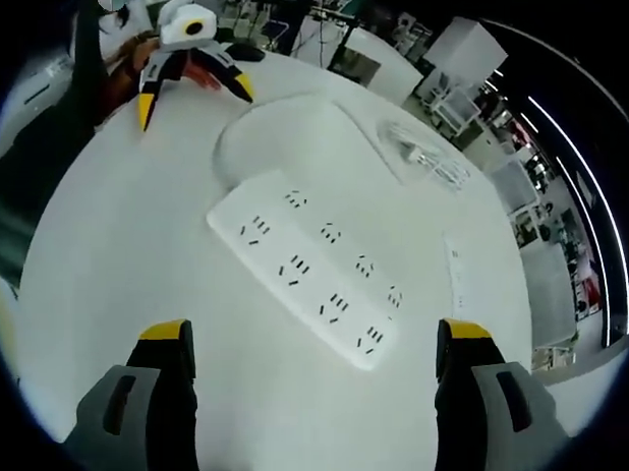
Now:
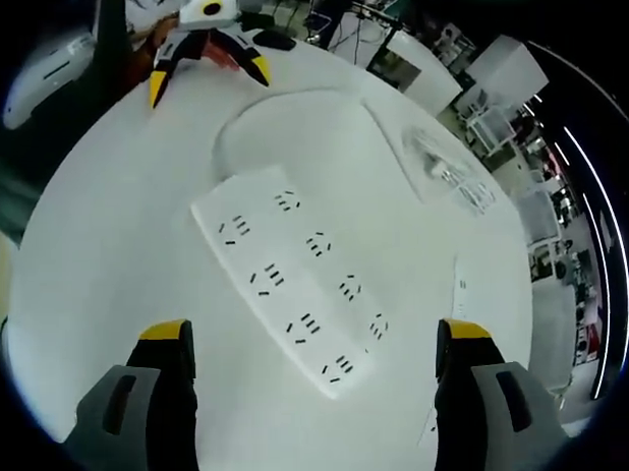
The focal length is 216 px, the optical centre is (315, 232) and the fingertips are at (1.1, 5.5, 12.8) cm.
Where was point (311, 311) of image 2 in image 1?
[338, 291]
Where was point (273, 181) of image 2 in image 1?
[279, 183]
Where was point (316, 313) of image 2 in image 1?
[341, 293]
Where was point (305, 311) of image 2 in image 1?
[333, 292]
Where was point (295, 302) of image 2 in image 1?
[321, 286]
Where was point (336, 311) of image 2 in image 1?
[357, 288]
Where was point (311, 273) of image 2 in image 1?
[330, 258]
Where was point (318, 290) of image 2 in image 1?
[338, 272]
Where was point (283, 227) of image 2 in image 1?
[297, 222]
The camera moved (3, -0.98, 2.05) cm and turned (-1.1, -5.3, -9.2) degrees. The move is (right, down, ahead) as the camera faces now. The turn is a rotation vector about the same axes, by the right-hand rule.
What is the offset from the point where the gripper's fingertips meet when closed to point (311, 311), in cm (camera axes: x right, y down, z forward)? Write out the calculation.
Match in image 1: (338, 291)
Lens distortion: small
Corrected for the turn = (338, 291) rotated by (1.1, 5.3, 9.2) degrees = (349, 292)
Disparity in x = 349 - 311 = 38 px
Pixels from centre = 349 - 315 = 34 px
Depth = (focal length * move right - pixels from centre * move ahead) / disparity = (216 * 3 - 34 * 2.05) / 38 = (648 - 69.7) / 38 = 578.3 / 38 = 15.2 cm
Right of the camera ~ -0.3 cm
Down from the camera ~ 5.9 cm
From the fingertips = (right, down, depth) - fingertips = (-0.3, 5.9, 15.2) - (1.1, 5.5, 12.8) = (-1.4, 0.4, 2.4) cm
Between the fingers? no
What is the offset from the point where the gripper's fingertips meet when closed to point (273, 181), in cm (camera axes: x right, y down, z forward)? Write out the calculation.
Match in image 1: (279, 183)
Lens distortion: small
Corrected for the turn = (279, 183) rotated by (1.1, 5.3, 9.2) degrees = (308, 176)
Disparity in x = 308 - 273 = 35 px
Pixels from centre = 308 - 315 = -7 px
Depth = (focal length * move right - pixels from centre * move ahead) / disparity = (216 * 3 - (-7) * 2.05) / 35 = (648 - (-14.35)) / 35 = 662.35 / 35 = 18.9 cm
Right of the camera ~ -3.8 cm
Down from the camera ~ -4.6 cm
From the fingertips = (right, down, depth) - fingertips = (-3.8, -4.6, 18.9) - (1.1, 5.5, 12.8) = (-4.9, -10.1, 6.1) cm
Between the fingers? no
